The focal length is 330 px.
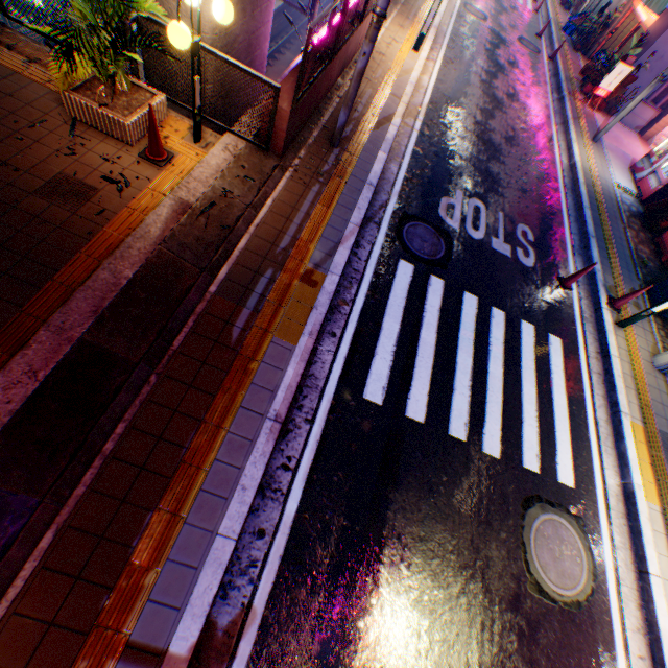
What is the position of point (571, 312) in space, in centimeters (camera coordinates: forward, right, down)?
(800, 569, -51)

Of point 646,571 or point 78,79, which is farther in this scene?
point 646,571

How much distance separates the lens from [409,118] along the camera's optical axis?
9.66 meters

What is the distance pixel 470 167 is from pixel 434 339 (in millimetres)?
6226

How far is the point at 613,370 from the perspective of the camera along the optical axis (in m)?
7.20

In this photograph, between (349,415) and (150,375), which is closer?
(150,375)

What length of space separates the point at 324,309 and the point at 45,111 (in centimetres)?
533

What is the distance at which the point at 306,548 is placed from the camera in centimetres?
407

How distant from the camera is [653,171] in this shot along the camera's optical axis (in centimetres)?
1191

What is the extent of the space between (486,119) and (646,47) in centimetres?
918

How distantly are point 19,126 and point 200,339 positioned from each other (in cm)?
424

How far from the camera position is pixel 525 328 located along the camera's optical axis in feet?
23.6

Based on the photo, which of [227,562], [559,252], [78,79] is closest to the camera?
[227,562]

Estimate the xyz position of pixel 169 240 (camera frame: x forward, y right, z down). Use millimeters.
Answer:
(4859, -2392, -1359)

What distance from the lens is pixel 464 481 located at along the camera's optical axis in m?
5.14

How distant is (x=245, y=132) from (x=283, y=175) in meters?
0.97

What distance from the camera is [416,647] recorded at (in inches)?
157

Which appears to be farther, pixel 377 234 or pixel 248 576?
pixel 377 234

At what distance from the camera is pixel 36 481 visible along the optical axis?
3.31 meters

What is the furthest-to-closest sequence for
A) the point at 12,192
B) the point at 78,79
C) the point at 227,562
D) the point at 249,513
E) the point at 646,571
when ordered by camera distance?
the point at 646,571 → the point at 78,79 → the point at 12,192 → the point at 249,513 → the point at 227,562

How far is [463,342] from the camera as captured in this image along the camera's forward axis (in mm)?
6430

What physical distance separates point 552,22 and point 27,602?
32.0 meters

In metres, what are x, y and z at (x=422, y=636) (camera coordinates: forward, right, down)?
(4.05, 1.07, 3.66)
